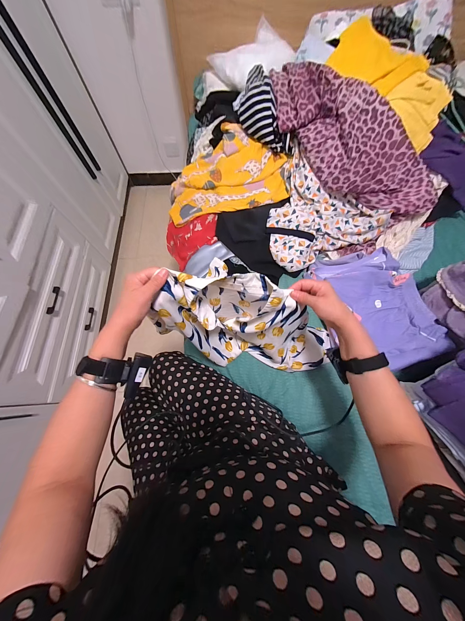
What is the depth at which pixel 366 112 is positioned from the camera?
1.868ft

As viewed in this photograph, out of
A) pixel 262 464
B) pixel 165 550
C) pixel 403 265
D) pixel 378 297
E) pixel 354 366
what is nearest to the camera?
pixel 165 550

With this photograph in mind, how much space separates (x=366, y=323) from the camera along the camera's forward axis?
55.8 cm

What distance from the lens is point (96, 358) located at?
0.991 feet

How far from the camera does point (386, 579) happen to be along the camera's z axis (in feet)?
0.485

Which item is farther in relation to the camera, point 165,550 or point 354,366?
point 354,366

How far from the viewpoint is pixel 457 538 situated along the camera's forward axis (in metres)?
0.173

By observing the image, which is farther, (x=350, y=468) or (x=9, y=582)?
(x=350, y=468)

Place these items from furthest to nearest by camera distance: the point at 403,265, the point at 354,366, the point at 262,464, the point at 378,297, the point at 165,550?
1. the point at 403,265
2. the point at 378,297
3. the point at 354,366
4. the point at 262,464
5. the point at 165,550

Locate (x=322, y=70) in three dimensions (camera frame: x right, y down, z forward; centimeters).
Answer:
(25.3, -67.1, 58.8)

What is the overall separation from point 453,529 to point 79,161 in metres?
1.537

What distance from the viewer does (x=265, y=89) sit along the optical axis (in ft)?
2.036

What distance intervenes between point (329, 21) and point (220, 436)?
138.7 centimetres

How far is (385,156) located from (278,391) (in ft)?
2.334

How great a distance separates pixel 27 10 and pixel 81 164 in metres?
0.452

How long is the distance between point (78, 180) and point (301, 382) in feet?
4.312

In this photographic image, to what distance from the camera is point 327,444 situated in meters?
0.516

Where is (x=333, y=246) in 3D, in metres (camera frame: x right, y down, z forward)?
(0.316, -0.199, 0.656)

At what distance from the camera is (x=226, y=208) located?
27.70 inches

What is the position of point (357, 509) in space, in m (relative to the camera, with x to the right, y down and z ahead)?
(0.126, 0.201, 0.213)

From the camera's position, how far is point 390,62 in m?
0.637

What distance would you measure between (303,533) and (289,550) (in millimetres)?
17
